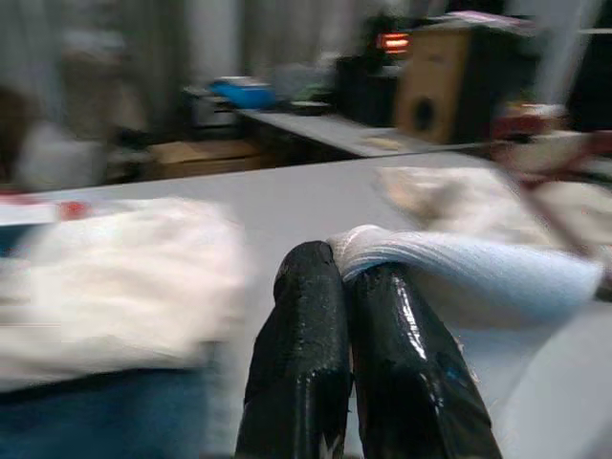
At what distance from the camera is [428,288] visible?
0.082m

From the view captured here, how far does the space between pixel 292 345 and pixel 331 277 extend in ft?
0.056

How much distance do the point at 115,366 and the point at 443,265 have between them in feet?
0.797

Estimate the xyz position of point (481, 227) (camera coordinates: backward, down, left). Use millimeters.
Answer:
(-488, -2, -216)

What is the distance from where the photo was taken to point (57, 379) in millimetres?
233

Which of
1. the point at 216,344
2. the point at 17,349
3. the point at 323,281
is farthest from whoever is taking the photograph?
the point at 216,344

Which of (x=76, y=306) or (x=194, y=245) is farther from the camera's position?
(x=194, y=245)

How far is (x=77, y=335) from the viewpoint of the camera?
24.7cm

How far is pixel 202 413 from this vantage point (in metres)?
0.261

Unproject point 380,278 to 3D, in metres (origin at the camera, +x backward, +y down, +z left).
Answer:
(-0.072, 0.009, -0.013)

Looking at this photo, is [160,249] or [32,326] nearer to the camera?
[32,326]

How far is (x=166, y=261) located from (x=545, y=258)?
0.318 m

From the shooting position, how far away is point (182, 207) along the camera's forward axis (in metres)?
0.425

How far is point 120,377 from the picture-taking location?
0.262 m

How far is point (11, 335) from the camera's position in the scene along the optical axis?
0.229m

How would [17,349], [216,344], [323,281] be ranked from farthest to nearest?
[216,344], [17,349], [323,281]

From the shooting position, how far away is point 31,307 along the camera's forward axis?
0.822 feet

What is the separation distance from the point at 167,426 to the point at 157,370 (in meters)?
0.041

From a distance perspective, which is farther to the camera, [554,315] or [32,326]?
[32,326]

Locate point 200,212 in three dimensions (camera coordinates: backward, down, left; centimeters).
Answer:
(-42.4, -1.7, 11.8)

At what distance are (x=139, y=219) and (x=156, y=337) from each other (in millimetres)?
164

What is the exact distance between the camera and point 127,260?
32.9 centimetres

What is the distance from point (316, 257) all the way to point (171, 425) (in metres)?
0.222
